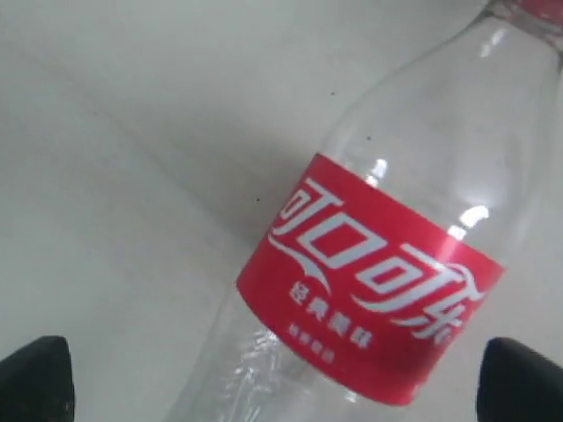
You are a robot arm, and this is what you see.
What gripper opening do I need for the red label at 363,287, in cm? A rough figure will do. About 6 centimeters
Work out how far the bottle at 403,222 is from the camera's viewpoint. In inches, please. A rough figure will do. About 5 inches
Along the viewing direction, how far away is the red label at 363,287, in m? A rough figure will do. About 0.13 meters
